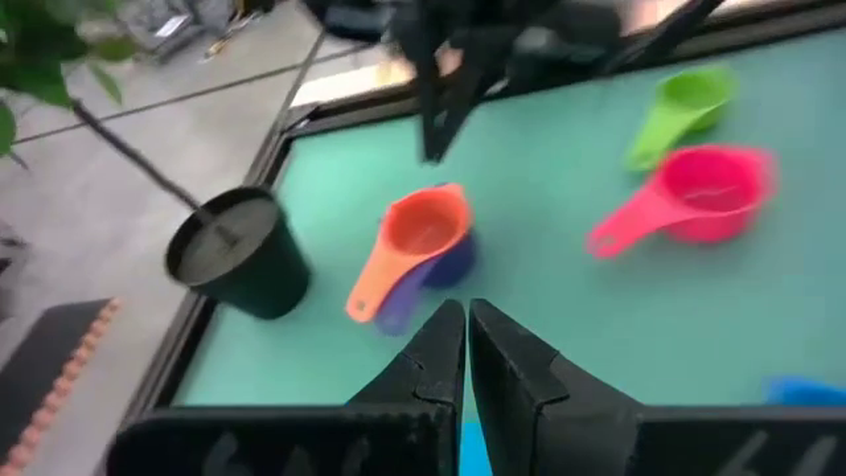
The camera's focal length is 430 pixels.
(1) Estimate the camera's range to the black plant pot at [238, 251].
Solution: The range from the camera to the black plant pot at [238, 251] is 38.4 centimetres.
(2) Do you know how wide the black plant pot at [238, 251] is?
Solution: In reality, the black plant pot at [238, 251] is 13.3 centimetres wide.
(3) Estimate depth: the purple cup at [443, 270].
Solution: The estimated depth of the purple cup at [443, 270] from the camera is 38.2 centimetres.
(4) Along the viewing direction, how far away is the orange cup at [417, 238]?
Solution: Measured from the camera, the orange cup at [417, 238] is 41.3 centimetres away.
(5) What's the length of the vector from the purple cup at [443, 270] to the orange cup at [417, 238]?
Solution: A straight line from the purple cup at [443, 270] to the orange cup at [417, 238] would be 4.9 centimetres long.
